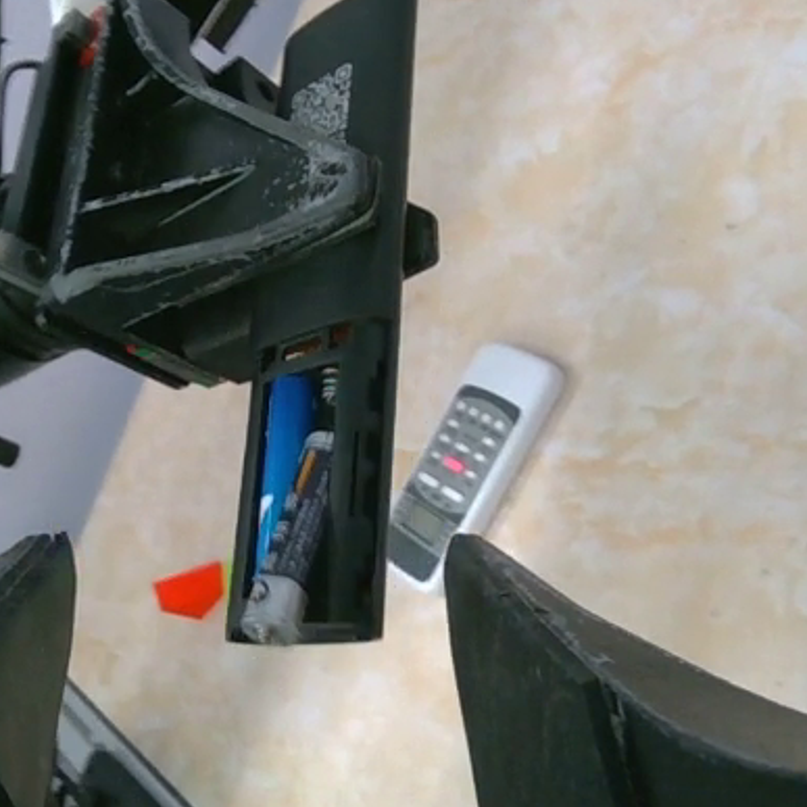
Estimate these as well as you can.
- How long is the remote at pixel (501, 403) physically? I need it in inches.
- I'd put the remote at pixel (501, 403) at 5.2 inches.
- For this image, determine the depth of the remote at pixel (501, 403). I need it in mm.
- It's about 461 millimeters away.
